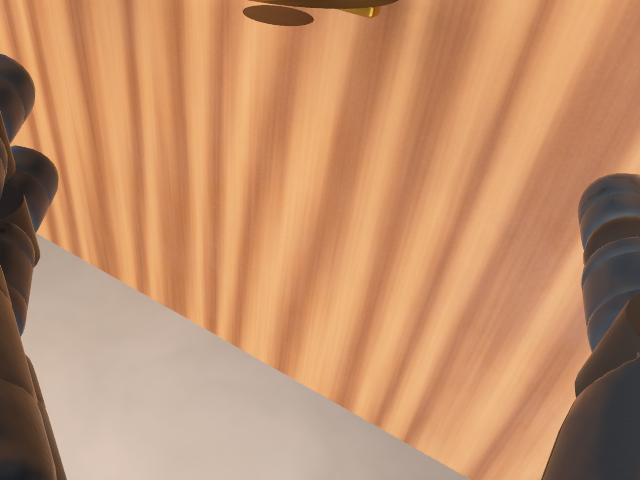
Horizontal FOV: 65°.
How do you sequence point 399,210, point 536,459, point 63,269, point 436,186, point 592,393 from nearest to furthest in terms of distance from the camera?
point 592,393
point 436,186
point 399,210
point 536,459
point 63,269

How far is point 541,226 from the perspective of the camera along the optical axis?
1.007 feet

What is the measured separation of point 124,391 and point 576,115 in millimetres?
1238

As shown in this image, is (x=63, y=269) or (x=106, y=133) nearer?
(x=106, y=133)

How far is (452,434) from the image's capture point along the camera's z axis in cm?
43.9

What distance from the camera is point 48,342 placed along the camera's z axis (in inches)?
52.49

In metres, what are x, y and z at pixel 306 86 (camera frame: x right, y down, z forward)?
(-0.009, -0.103, 0.341)

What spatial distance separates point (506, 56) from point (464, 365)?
231mm

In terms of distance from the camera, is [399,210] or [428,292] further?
[428,292]

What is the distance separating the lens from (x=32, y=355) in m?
1.296

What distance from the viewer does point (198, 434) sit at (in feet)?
3.881

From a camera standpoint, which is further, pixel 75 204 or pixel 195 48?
pixel 75 204

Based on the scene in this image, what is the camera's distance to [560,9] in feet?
0.813

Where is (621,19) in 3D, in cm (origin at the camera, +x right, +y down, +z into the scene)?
(14.1, -10.3, 23.8)

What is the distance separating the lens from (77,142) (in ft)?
1.652

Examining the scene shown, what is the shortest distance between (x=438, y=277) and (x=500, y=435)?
0.153m

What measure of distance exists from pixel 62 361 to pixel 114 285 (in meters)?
0.290

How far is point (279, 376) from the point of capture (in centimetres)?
133.8

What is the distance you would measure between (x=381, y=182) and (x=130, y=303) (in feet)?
4.240

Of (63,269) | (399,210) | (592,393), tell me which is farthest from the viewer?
(63,269)

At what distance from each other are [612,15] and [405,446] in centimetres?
115.7

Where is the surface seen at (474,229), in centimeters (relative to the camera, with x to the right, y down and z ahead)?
(10.1, -0.7, 33.1)

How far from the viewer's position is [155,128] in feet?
1.431
